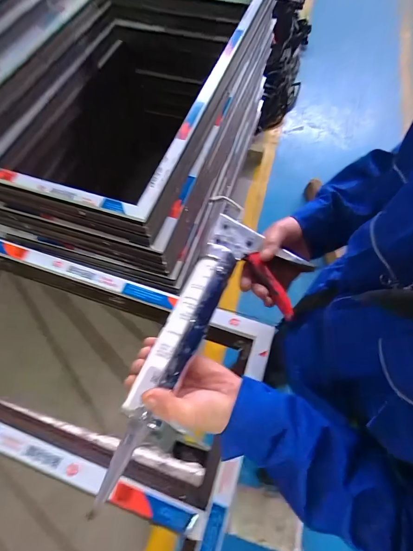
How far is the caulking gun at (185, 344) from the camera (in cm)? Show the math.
Endpoints: (242, 225), (94, 516)
Actual size: about 39.6 cm
Size in pixels = sqrt((242 - 94)^2 + (516 - 225)^2) = 326 px
Focal length: about 300 px
Depth = focal length * actual size / size in pixels = 300 * 39.6 / 326 = 36.4 cm
